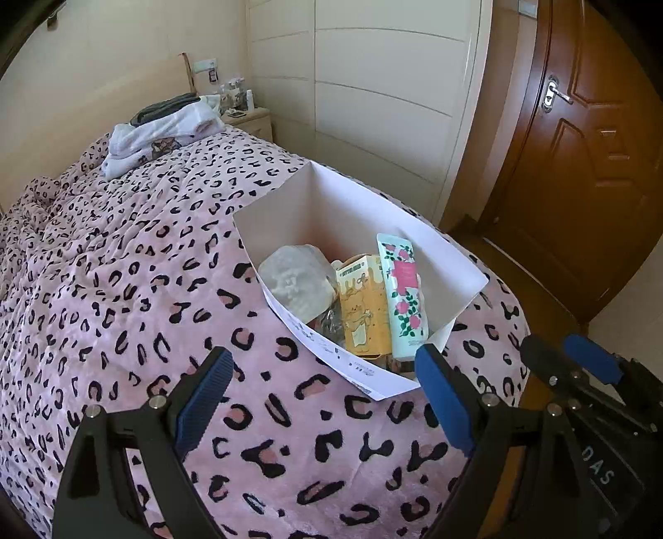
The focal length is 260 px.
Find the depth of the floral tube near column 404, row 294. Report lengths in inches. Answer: About 7.2in.
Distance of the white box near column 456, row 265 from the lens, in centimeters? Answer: Depth: 19.8cm.
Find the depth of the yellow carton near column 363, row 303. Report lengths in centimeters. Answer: That's 20.2cm.
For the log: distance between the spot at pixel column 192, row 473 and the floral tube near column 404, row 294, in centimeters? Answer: It's about 29.4cm.
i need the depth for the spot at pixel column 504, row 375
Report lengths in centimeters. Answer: Somewhere near 28.8cm.
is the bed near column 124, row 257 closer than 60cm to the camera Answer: yes
